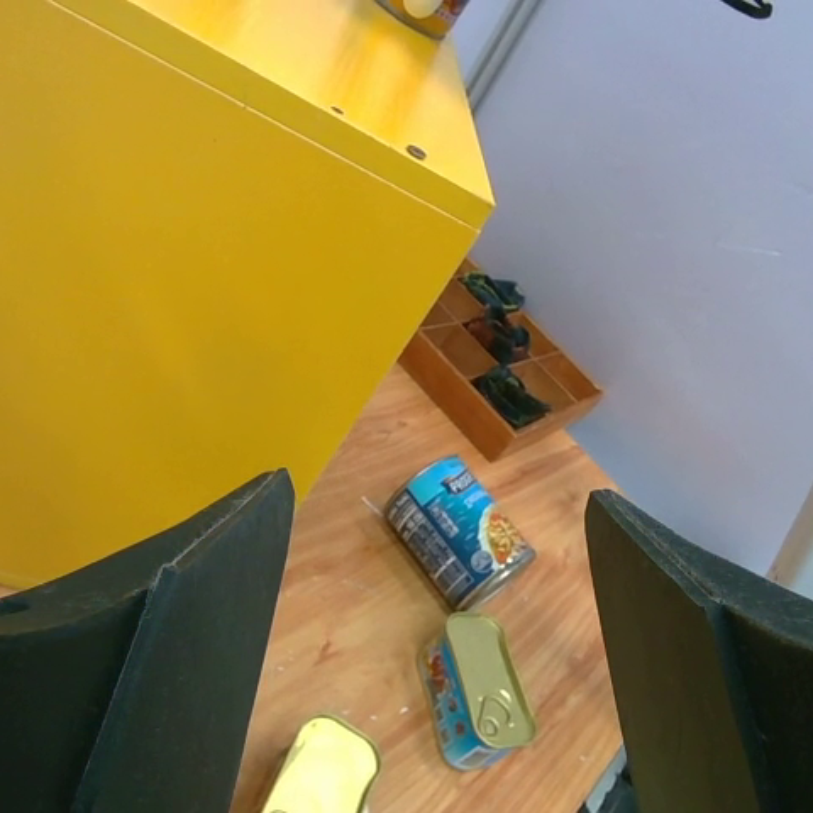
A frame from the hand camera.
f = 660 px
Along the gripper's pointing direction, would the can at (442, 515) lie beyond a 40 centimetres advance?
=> no
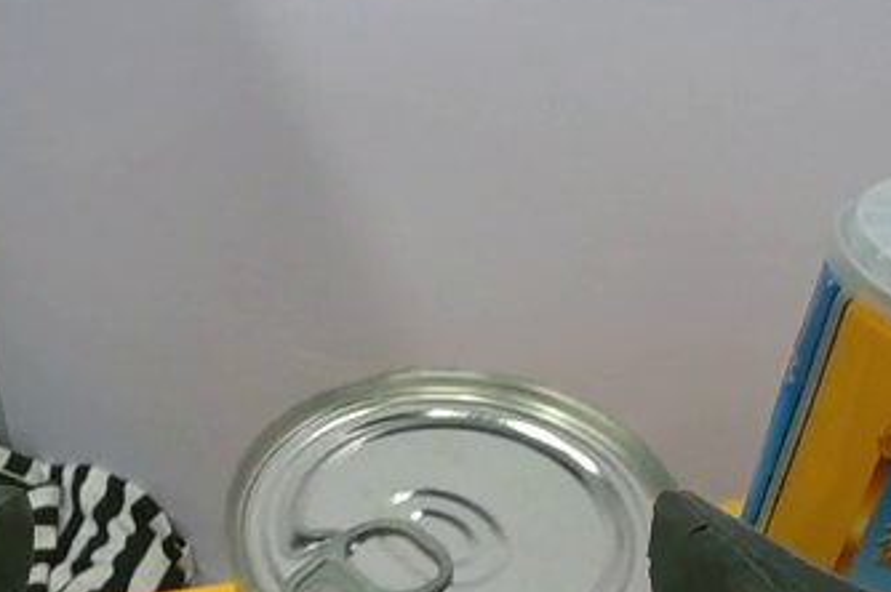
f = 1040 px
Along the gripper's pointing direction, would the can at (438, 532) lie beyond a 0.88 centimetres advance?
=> yes
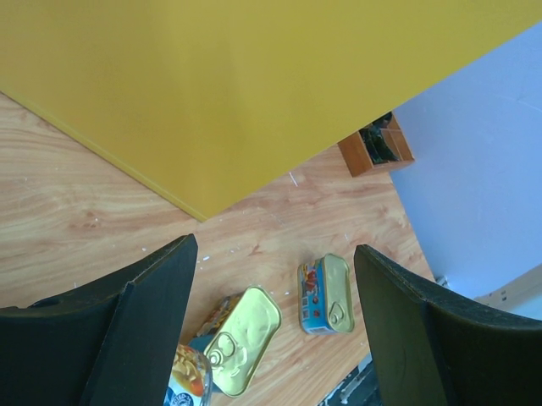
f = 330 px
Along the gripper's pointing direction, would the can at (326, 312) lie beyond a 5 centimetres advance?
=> yes
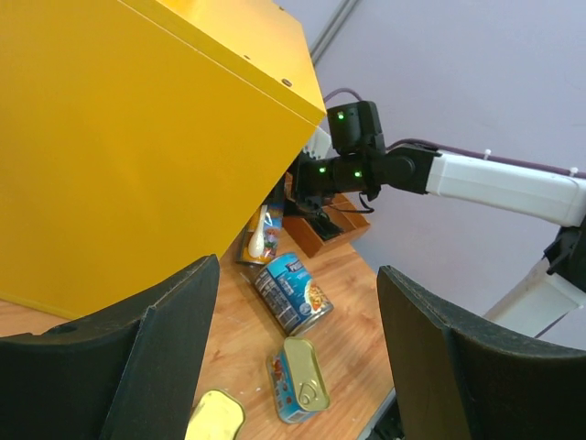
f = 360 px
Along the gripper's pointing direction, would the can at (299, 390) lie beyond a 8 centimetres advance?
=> no
